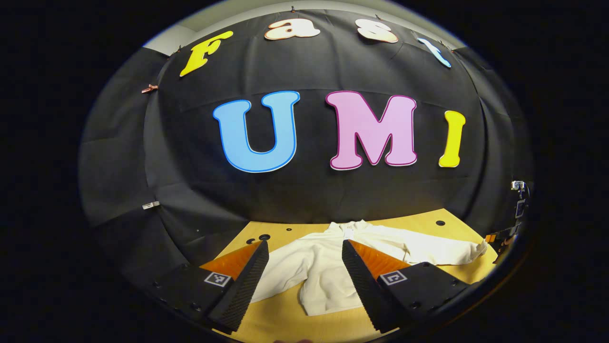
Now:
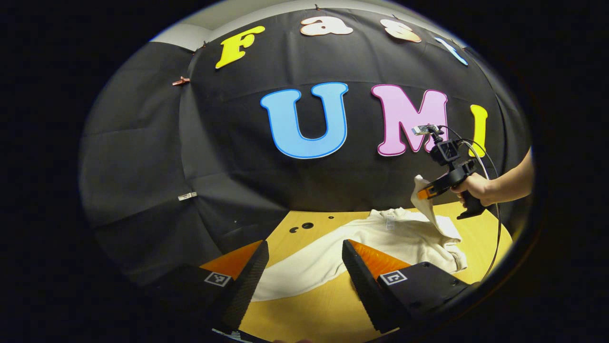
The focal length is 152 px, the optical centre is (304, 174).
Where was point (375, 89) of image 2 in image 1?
[330, 97]
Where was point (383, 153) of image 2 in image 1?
[336, 167]
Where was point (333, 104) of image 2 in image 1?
[283, 114]
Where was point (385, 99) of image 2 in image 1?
[340, 108]
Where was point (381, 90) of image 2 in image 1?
[337, 98]
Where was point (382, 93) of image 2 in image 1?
[338, 101]
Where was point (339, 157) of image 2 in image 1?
[291, 171]
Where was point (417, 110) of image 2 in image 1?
[378, 119]
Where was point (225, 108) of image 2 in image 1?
[184, 118]
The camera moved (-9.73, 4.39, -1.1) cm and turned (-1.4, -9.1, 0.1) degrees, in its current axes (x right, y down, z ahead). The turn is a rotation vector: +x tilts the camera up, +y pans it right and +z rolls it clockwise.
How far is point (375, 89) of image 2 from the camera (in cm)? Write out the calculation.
Match in image 1: (330, 97)
Lens distortion: too large to triangulate
Estimated depth ≈ 41.4 cm
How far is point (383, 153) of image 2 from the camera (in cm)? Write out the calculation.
Match in image 1: (336, 167)
Lens distortion: too large to triangulate
Estimated depth ≈ 49.8 cm
